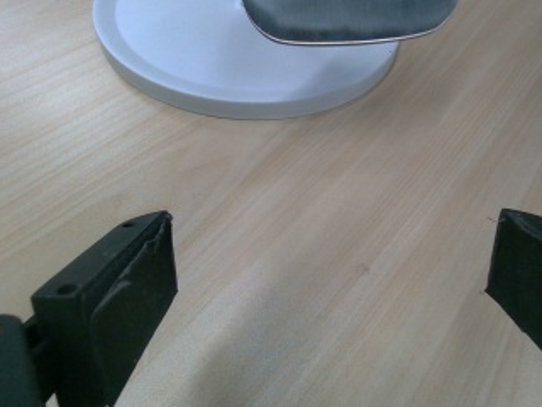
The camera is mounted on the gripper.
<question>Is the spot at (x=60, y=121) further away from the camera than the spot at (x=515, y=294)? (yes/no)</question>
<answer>Yes</answer>
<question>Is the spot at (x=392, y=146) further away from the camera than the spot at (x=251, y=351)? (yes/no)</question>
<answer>Yes</answer>
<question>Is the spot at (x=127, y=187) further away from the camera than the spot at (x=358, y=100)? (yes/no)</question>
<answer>No</answer>
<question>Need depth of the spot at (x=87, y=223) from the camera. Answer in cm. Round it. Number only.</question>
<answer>17</answer>
